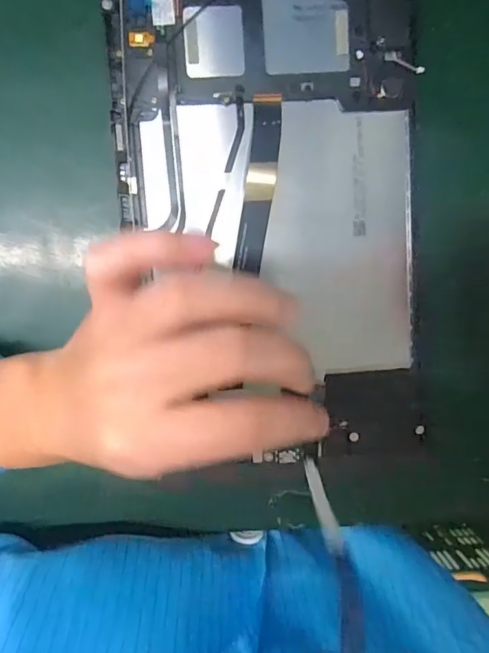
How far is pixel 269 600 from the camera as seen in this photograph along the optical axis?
0.23 meters

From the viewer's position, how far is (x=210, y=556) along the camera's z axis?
0.797 ft

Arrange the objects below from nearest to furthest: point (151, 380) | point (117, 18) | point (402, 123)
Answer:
point (151, 380) < point (117, 18) < point (402, 123)

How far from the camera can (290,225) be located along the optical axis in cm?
24.1

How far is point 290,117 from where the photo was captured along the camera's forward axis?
23.5 centimetres

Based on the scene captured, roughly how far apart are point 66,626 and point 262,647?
0.08 metres

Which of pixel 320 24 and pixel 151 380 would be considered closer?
pixel 151 380

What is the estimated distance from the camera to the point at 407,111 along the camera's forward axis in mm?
239

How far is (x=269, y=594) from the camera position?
0.765 feet

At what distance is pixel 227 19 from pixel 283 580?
0.28 meters

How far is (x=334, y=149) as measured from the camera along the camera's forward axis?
24.1 cm

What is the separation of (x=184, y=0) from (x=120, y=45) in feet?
0.12

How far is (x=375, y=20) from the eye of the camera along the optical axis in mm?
234

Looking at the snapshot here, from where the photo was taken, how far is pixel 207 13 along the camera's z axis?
225 millimetres

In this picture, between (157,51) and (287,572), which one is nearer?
(157,51)

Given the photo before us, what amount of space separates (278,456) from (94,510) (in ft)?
0.36

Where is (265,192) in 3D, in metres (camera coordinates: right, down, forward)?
(0.010, -0.065, 0.231)

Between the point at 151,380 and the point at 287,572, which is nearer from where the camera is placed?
the point at 151,380

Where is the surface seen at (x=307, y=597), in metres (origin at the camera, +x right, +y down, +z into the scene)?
(0.032, 0.136, 0.237)

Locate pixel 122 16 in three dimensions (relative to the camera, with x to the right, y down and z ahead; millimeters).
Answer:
(-57, -143, 218)

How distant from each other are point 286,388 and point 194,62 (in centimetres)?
16.7

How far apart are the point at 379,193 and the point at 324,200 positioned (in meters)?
0.03

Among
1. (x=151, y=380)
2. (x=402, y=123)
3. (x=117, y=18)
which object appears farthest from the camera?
(x=402, y=123)
